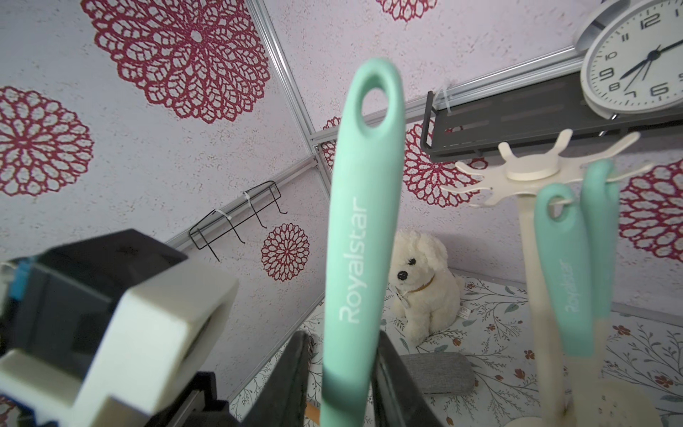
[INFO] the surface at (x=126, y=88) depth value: 49.4 cm
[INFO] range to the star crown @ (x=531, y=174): 14.4 cm
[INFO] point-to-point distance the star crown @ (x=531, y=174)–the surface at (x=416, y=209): 53.3 cm
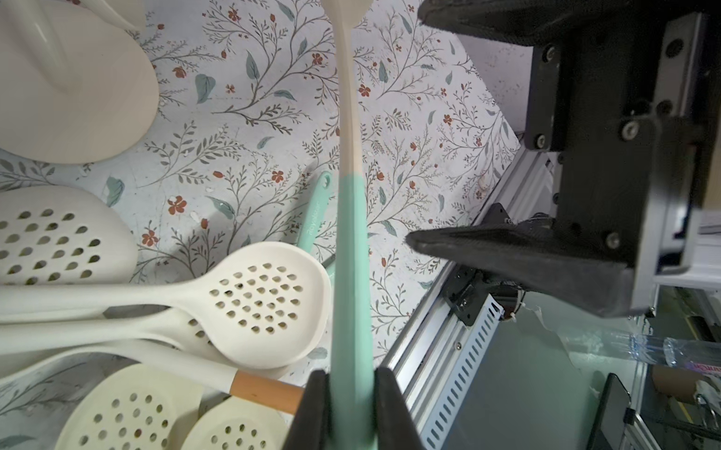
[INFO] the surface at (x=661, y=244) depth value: 11.1 cm
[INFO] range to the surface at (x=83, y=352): 24.7 cm
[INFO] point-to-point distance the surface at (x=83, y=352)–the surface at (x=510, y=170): 63.4 cm
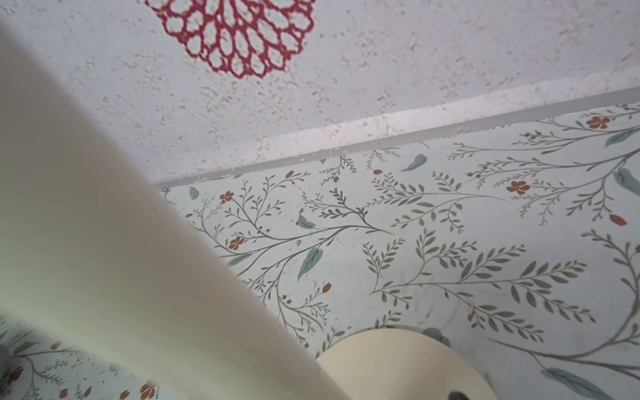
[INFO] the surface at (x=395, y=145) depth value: 34.6 cm
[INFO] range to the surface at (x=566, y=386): 16.0 cm
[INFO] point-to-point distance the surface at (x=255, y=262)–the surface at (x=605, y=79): 37.8 cm
